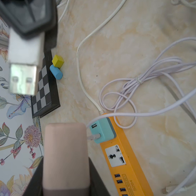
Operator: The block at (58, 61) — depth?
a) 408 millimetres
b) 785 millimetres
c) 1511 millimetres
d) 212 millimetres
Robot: a
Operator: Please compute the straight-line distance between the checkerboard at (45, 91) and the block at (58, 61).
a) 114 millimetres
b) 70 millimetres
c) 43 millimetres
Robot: a
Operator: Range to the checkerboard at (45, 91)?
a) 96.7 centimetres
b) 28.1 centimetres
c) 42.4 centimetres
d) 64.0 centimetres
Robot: c
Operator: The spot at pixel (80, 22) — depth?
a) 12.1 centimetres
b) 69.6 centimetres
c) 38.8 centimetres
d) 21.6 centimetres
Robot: c
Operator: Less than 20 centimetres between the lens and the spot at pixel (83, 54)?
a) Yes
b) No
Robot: b
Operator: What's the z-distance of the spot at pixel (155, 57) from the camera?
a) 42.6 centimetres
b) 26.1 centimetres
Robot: b
